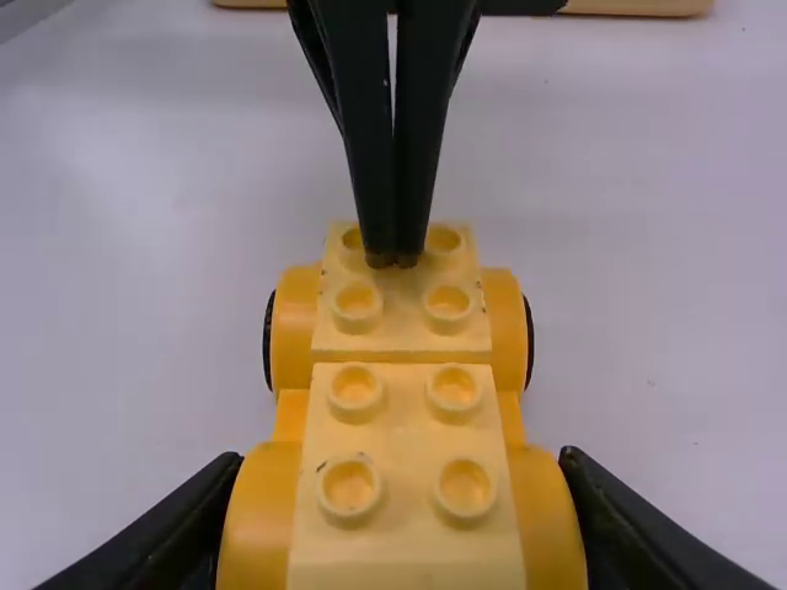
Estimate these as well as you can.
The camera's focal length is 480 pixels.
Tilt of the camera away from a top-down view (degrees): 44
